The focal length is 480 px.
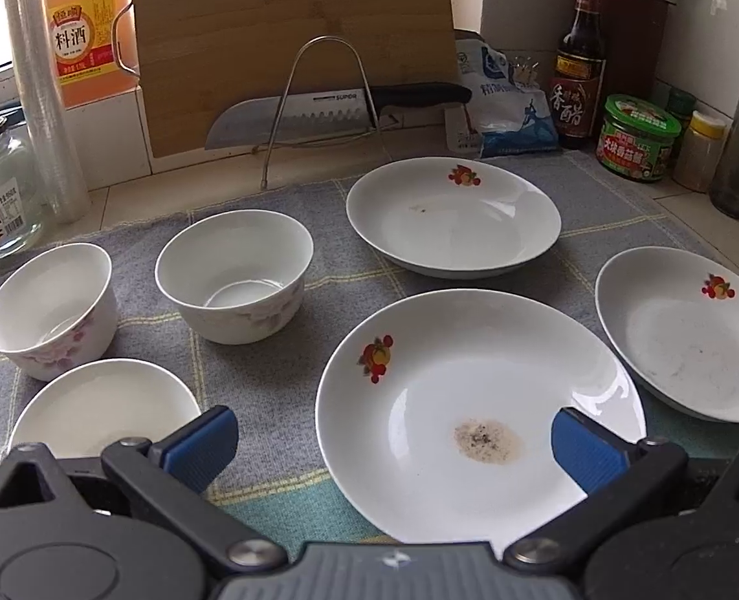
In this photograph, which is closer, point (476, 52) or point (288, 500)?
point (288, 500)

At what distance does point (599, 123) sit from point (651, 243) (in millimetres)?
245

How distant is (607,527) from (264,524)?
0.670 ft

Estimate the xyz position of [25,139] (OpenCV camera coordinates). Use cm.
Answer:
(-36.8, -16.6, 39.6)

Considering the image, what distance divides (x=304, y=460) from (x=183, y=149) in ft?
1.128

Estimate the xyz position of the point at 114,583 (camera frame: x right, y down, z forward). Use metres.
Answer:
(-0.035, 0.038, 0.050)

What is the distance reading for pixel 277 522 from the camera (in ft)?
0.747

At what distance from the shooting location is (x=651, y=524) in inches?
2.31

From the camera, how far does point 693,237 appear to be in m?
0.428

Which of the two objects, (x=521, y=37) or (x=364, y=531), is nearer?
(x=364, y=531)

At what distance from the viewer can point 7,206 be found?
0.384 metres

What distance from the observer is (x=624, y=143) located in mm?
504

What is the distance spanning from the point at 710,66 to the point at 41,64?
789mm

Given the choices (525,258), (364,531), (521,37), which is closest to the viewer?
(364,531)

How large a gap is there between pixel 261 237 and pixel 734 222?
541 mm

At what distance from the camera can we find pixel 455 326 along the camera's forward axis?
310 mm

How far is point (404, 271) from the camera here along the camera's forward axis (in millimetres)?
383

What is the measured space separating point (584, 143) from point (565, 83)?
8.9 centimetres

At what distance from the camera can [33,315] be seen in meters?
0.314

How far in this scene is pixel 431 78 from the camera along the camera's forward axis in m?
0.520

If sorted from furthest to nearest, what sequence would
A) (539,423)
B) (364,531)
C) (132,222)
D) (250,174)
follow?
(250,174) > (132,222) > (539,423) > (364,531)

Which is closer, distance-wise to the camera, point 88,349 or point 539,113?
point 88,349

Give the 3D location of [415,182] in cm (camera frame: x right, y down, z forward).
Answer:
(4.4, -11.4, 45.9)
